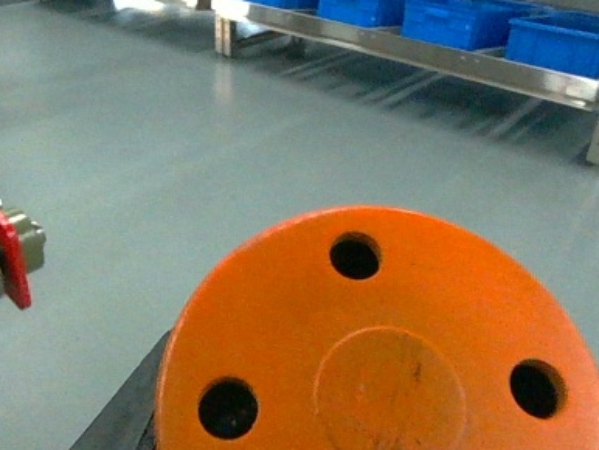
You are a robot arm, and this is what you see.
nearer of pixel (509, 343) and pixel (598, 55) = pixel (509, 343)
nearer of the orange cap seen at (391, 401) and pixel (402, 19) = orange cap seen at (391, 401)
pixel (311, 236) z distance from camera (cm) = 7.0
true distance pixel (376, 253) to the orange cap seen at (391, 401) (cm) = 1.6
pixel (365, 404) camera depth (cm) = 6.7
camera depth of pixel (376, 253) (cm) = 7.1
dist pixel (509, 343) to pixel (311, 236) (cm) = 2.4
